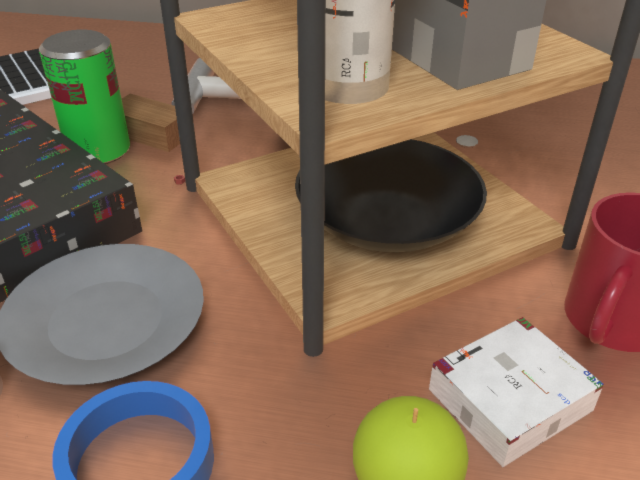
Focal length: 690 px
(1) For this image, determine the depth of the plate seen at (100, 314).
(A) 54 centimeters
(B) 99 centimeters
(C) 16 centimeters
(D) 29 centimeters
Solution: (A)
(2) the depth at the bowl seen at (400, 197)?
(A) 28 centimeters
(B) 64 centimeters
(C) 18 centimeters
(D) 42 centimeters
Solution: (B)
(3) Quick one: depth of pixel (135, 281)?
(A) 57 centimeters
(B) 85 centimeters
Solution: (A)
